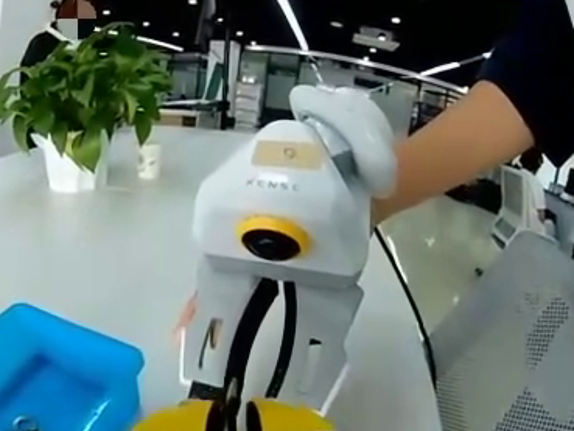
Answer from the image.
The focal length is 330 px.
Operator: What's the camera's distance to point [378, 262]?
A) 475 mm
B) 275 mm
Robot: A
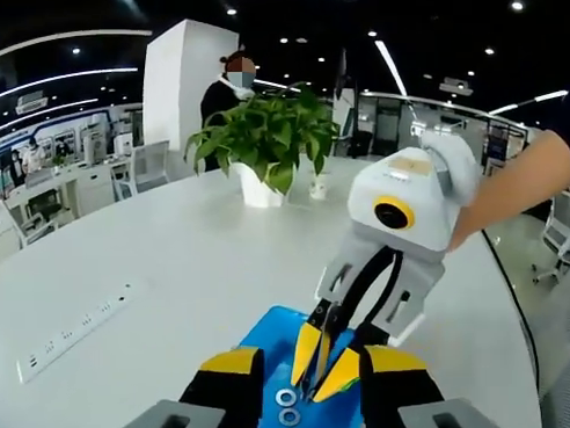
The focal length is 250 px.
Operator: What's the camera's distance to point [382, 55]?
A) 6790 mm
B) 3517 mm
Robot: B
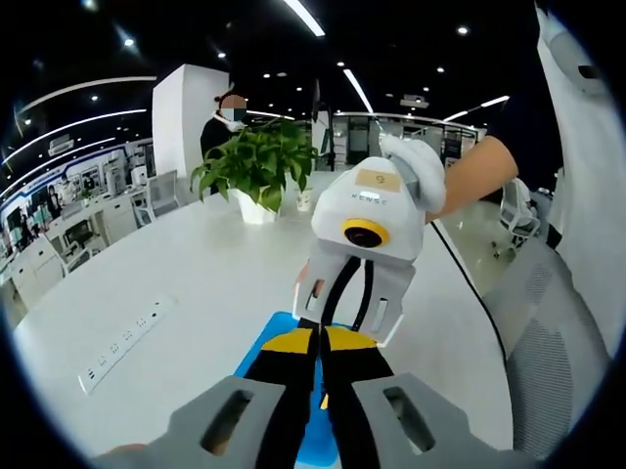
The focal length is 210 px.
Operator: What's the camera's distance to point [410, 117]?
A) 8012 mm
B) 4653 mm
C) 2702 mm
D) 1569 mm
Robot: B
